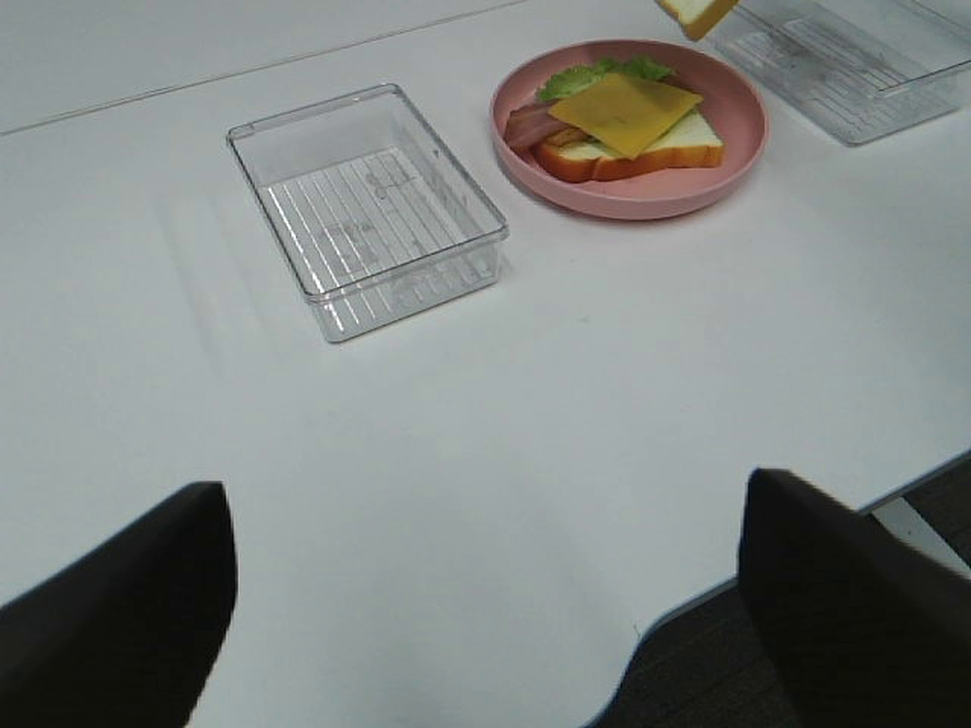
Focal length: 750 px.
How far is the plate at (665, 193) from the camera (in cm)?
56.0
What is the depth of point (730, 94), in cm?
59.9
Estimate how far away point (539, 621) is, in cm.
35.3
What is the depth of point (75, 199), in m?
0.562
